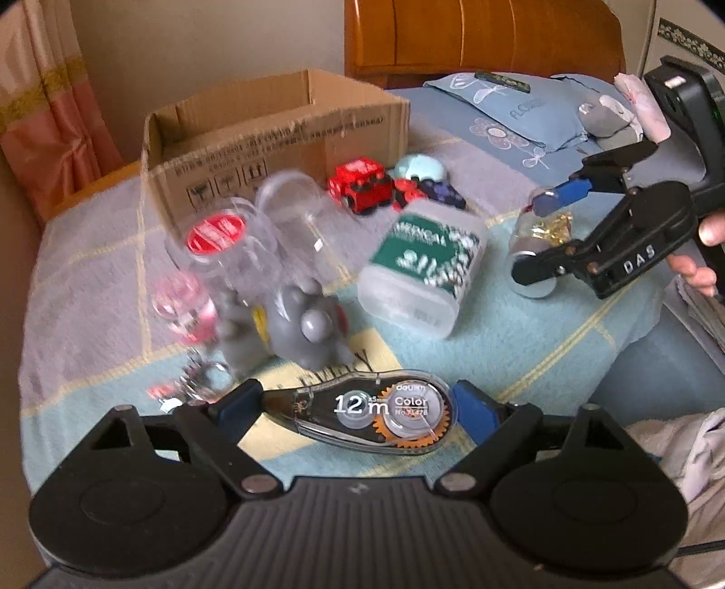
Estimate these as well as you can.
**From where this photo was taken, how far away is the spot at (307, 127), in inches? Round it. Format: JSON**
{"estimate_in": 10}

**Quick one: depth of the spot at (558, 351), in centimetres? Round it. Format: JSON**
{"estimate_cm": 20}

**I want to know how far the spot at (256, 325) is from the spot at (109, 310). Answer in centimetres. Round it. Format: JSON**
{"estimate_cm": 15}

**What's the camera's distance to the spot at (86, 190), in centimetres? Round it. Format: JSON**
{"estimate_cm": 35}

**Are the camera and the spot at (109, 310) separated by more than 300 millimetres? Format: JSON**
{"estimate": false}

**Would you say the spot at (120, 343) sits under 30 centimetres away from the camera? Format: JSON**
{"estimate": true}

